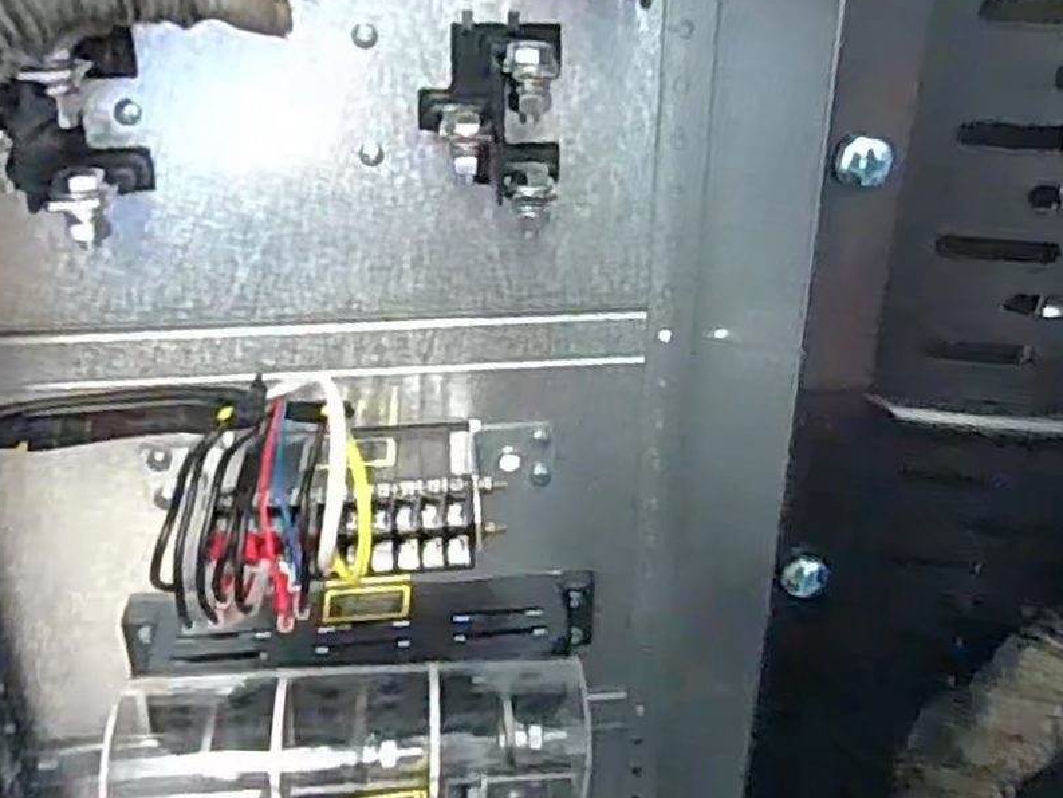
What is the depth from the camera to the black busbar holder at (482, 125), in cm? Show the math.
Edges: (516, 15), (518, 214)
Physical size across the line of sight ≈ 6.8 cm
Size in the image = sqrt((518 - 516)^2 + (214 - 15)^2) = 199 px
Focal length ≈ 1010 px
Distance from the camera = focal length * physical size / size in the image = 1010 * 6.8 / 199 = 34.5 cm
